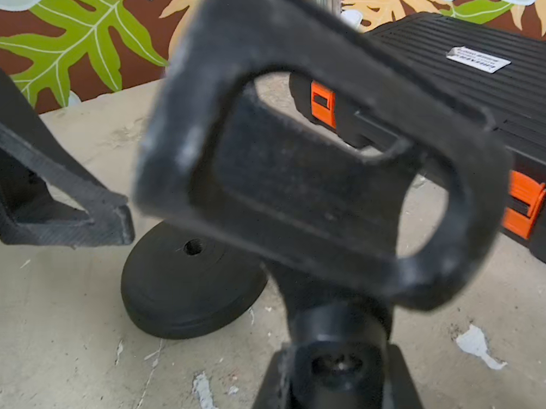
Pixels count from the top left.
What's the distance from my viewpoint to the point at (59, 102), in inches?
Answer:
24.0
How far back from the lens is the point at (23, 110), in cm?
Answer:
13.9
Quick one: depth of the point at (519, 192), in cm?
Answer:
25.1
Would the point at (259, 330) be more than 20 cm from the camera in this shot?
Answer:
yep
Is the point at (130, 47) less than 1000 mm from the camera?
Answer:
yep
